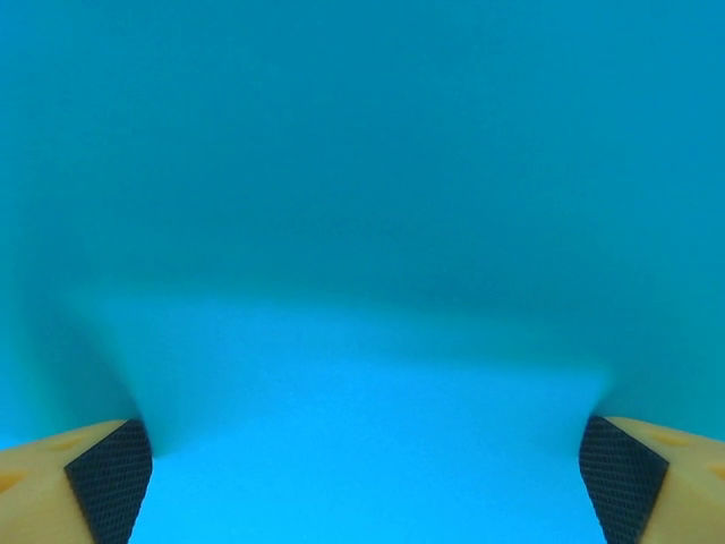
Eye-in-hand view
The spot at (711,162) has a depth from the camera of 7 centimeters.
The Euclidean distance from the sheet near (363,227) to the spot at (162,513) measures 9 centimeters.
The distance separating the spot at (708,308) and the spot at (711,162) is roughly 3 centimeters.
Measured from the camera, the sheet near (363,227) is 7 centimeters away.
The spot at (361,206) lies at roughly 7 centimeters from the camera.
